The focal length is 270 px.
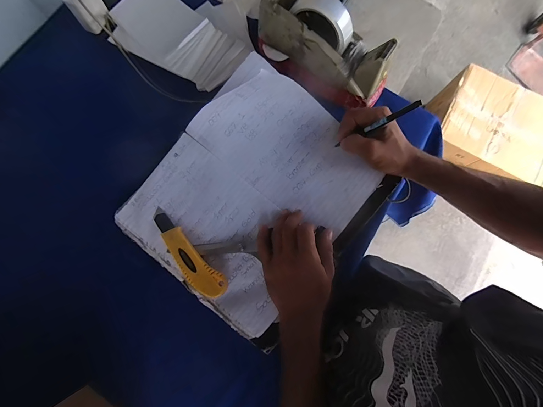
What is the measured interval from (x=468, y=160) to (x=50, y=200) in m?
1.386

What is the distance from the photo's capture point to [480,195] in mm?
348

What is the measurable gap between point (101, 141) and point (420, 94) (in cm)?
155.8

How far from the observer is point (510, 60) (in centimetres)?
156.9

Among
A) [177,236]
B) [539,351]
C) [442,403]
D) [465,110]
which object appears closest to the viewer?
[539,351]

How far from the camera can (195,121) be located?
0.411 metres

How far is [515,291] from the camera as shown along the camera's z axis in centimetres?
133.5

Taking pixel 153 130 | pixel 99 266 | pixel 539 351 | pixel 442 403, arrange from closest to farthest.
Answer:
pixel 539 351 → pixel 442 403 → pixel 99 266 → pixel 153 130

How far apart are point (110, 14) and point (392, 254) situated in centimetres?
135.7

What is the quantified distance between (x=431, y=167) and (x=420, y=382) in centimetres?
25.7

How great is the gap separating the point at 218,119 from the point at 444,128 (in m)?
1.091

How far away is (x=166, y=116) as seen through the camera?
0.734m

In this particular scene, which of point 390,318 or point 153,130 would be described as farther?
point 153,130

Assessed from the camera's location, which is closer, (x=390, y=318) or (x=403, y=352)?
(x=403, y=352)

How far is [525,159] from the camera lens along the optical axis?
1072 mm

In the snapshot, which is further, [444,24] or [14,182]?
[444,24]

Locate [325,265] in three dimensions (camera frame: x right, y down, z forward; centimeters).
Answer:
(7.1, 8.2, 35.6)

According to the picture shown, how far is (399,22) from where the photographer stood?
1.233 meters

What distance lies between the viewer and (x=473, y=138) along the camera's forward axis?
3.651 feet

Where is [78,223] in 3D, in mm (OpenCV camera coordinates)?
(-400, 41, 558)

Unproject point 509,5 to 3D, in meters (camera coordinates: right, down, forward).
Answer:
(1.379, -1.147, 1.566)

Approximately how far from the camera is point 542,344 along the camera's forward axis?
18.5 centimetres

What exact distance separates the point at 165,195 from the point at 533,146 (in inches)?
54.93
